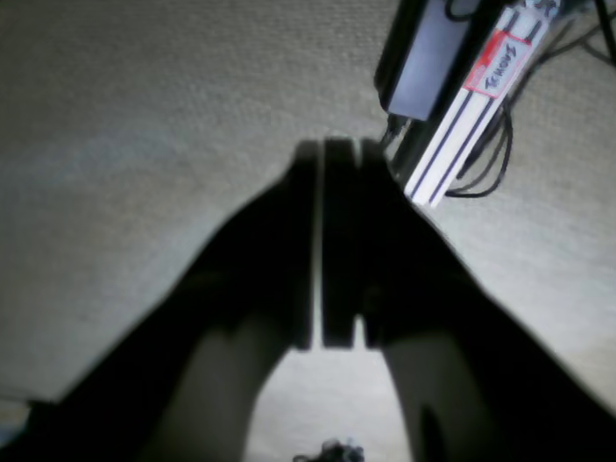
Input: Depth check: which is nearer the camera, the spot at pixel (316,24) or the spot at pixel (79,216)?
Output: The spot at pixel (316,24).
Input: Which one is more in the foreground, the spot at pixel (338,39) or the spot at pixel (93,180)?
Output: The spot at pixel (338,39) is closer.
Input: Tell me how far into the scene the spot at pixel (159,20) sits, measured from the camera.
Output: I'd say 634 millimeters.
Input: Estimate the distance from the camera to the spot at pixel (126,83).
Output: Roughly 693 millimeters.
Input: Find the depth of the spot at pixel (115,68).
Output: Estimated at 681 millimeters.
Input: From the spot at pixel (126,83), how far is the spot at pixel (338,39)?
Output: ~309 millimeters
